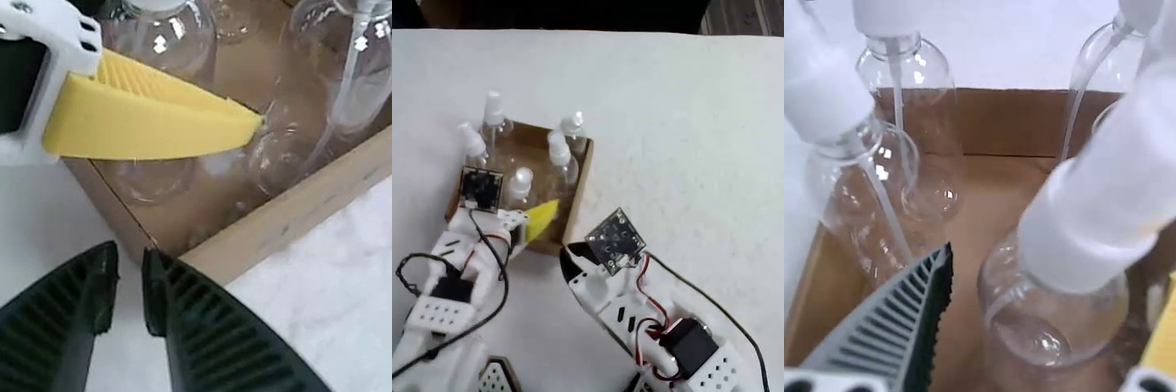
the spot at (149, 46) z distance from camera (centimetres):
17.5
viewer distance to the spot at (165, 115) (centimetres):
15.1
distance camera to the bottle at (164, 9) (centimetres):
16.6
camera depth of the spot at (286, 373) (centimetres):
9.5
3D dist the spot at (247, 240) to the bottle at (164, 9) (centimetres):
9.4
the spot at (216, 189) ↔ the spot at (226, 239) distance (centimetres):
6.7
